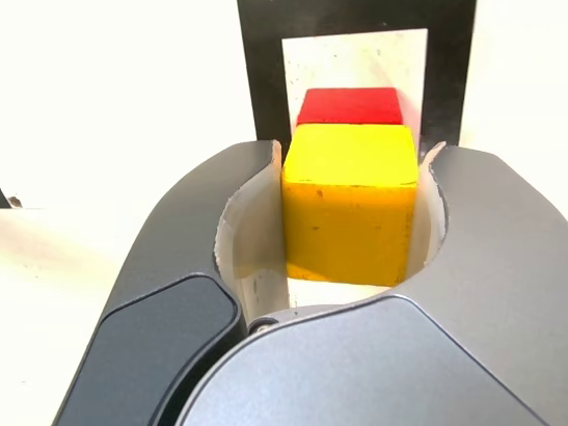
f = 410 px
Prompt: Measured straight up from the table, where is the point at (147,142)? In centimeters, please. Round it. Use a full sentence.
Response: Measured up from the table, the point at (147,142) is at 0 centimeters.

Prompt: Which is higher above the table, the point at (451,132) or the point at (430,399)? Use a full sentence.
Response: Of the point at (451,132) and the point at (430,399), the point at (430,399) is higher.

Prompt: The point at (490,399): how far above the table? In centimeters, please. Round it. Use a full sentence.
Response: The point at (490,399) is 15 centimeters above the table.

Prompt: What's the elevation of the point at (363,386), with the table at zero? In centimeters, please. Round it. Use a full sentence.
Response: Measured up from the table, the point at (363,386) is at 15 centimeters.

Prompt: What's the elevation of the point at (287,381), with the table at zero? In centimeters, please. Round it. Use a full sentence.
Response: The point at (287,381) is 15 centimeters above the table.

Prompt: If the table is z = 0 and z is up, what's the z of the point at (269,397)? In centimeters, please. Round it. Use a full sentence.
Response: Measured up from the table, the point at (269,397) is at 15 centimeters.

